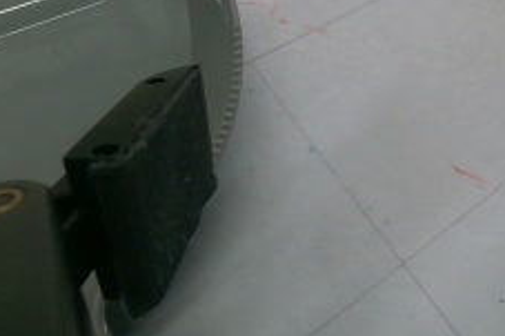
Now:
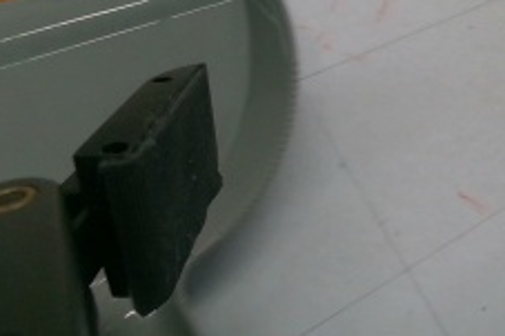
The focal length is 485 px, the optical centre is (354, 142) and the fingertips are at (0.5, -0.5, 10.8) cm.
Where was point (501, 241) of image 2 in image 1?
out of view
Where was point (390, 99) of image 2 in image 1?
[361, 70]
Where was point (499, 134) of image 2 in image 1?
[492, 97]
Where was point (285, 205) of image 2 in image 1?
[247, 203]
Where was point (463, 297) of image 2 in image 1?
[476, 289]
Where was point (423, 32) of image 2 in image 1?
out of view
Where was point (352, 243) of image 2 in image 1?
[333, 239]
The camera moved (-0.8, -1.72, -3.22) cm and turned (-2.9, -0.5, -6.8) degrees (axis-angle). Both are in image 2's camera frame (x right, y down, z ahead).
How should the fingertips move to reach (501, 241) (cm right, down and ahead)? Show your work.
In image 1: out of view, so can't triangulate
Estimated depth ≈ 20.3 cm
Right of the camera = (x - centre x) · depth / focal length = (501 - 354) · 20.3 / 485 = 6.2 cm
Down from the camera = (y - centre y) · depth / focal length = (241 - 142) · 20.3 / 485 = 4.1 cm
Offset = (right, down, depth) - fingertips = (6.2, 4.1, 20.3) - (0.5, -0.5, 10.8) = (5.7, 4.6, 9.5) cm
Between the fingers? no
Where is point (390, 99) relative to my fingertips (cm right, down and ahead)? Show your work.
In image 1: (361, 70)
Lens distortion: small
Corrected for the turn = (361, 70) rotated by (2.9, 0.5, 6.8) degrees = (375, 46)
Shift in y = 46 - 99 = -53 px
Pixels from centre = 46 - 142 = -96 px
Depth = (focal length · move down - pixels from centre · move ahead) / shift = (485 · (-1.72) - (-96) · (-3.22)) / (-53) = (-834.2 - 309.12) / (-53) = -1143.32 / (-53) = 21.6 cm
Right of the camera = (x - centre x) · depth / focal length = (390 - 354) · 21.6 / 485 = 1.6 cm
Down from the camera = (y - centre y) · depth / focal length = (99 - 142) · 21.6 / 485 = -1.9 cm
Offset = (right, down, depth) - fingertips = (1.6, -1.9, 21.6) - (0.5, -0.5, 10.8) = (1.1, -1.4, 10.8) cm
Between the fingers? no
